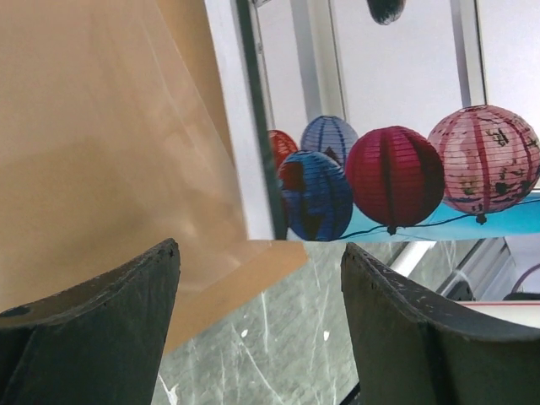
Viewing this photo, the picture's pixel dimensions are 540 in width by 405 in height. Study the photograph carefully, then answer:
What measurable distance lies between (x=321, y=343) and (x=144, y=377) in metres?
0.325

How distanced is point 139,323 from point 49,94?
0.260 meters

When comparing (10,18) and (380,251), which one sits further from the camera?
(380,251)

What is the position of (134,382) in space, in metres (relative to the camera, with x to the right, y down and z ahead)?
(-0.038, 0.050, 0.101)

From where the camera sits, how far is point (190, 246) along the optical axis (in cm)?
33.1

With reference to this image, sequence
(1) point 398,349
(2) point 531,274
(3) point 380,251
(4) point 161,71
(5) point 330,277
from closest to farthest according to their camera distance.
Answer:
(1) point 398,349
(4) point 161,71
(5) point 330,277
(3) point 380,251
(2) point 531,274

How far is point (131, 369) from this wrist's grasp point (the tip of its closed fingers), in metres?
0.066

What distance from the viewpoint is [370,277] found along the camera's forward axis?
0.103 metres

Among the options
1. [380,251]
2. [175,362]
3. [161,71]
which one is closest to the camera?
[175,362]

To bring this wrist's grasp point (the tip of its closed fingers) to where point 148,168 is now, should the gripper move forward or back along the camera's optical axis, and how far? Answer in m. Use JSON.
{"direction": "forward", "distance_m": 0.174}

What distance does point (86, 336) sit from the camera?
0.248ft

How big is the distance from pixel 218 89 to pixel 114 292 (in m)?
0.328

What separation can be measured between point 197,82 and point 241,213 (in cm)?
14.1

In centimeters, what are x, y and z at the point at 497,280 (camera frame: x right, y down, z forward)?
(41.6, 14.3, 65.4)

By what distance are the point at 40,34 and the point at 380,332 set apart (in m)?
0.338

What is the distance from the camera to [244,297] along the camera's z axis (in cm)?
35.3

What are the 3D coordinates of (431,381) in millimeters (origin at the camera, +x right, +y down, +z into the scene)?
(28, 31, 63)

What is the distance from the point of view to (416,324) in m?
0.070

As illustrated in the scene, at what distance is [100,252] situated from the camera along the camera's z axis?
0.288m

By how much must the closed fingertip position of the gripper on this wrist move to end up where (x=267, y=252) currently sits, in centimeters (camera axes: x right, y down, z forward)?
(0.2, 3.4, 22.9)

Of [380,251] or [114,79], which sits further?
[380,251]

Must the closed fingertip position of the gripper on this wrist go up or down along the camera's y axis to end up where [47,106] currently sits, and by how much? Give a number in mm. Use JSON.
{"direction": "up", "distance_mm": 94}

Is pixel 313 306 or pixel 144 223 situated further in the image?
pixel 313 306

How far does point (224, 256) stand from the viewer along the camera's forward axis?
0.348 meters

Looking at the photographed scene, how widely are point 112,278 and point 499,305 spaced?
13.19 inches

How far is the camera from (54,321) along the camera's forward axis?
0.067 m

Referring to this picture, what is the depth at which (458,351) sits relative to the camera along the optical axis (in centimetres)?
5.4
